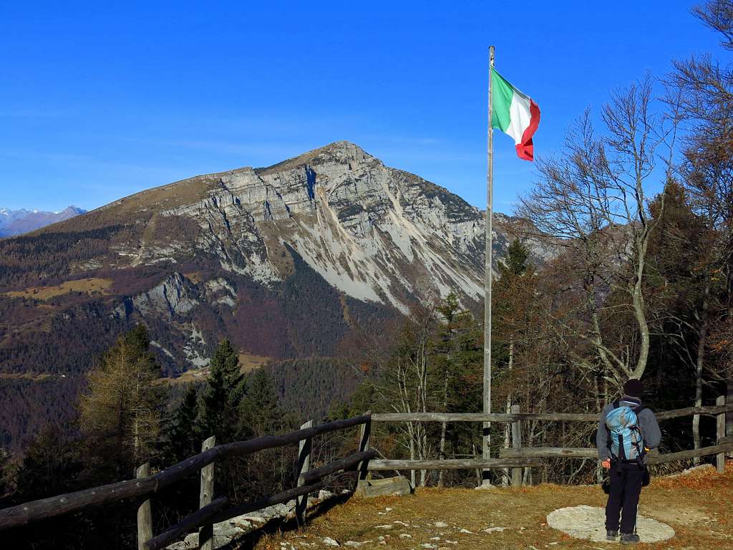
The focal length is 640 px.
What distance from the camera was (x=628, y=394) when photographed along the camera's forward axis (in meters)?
8.02

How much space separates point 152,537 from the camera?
20.6 ft

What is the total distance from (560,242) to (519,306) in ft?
13.6

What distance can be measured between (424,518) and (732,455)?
9706mm

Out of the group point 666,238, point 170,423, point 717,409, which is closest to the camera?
point 717,409

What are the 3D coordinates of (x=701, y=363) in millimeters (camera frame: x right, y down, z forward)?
(10924, 2886, 20922)

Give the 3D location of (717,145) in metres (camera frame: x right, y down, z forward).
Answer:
(8.41, -3.09, 15.35)

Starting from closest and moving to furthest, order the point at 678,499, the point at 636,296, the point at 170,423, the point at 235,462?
the point at 678,499, the point at 636,296, the point at 235,462, the point at 170,423

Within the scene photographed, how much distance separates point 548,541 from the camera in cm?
841

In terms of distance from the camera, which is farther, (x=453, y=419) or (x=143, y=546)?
(x=453, y=419)

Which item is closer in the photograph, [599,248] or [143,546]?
[143,546]

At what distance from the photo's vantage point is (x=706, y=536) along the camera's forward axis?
8633mm

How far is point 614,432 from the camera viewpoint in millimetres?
7949

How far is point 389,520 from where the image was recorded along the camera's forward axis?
9484 millimetres

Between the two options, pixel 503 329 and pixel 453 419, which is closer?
pixel 453 419

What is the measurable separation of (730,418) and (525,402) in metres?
10.3

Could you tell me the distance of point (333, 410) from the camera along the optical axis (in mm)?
58500

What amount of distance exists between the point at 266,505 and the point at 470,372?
23.7 m

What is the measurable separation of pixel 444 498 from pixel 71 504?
289 inches

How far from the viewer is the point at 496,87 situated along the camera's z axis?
1424 centimetres

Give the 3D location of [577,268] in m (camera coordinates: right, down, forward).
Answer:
(6.71, -0.19, 20.39)

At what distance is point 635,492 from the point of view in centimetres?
803

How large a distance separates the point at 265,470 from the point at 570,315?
17171mm
